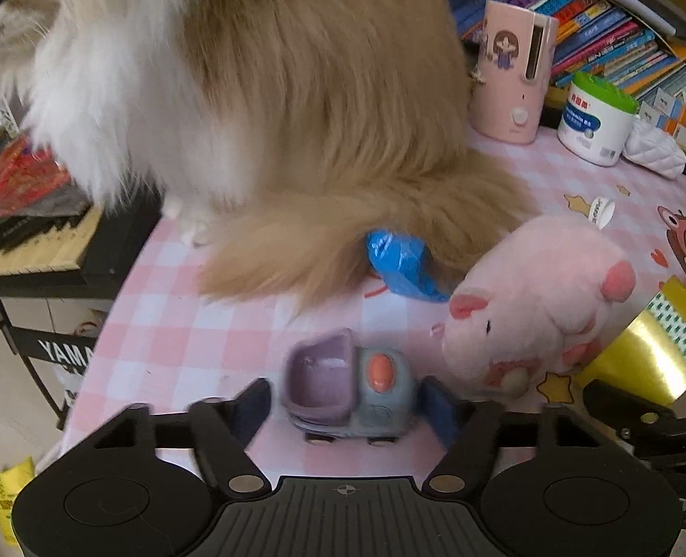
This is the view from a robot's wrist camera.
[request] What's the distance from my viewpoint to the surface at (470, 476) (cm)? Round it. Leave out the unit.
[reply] 6
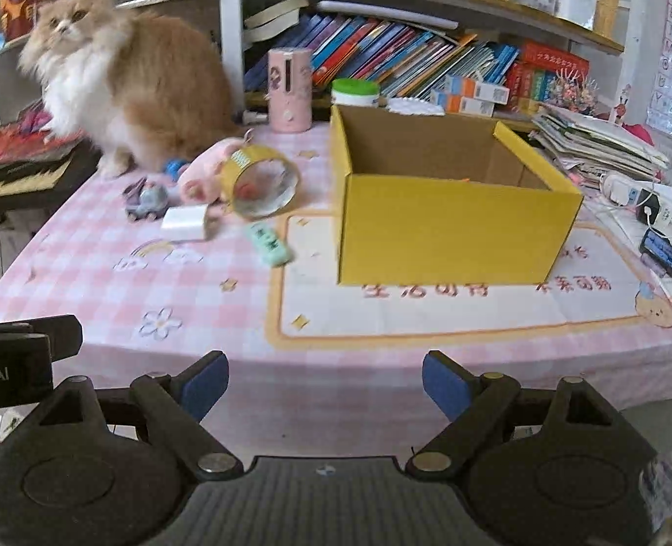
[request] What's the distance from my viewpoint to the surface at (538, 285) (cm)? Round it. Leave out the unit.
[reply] 37
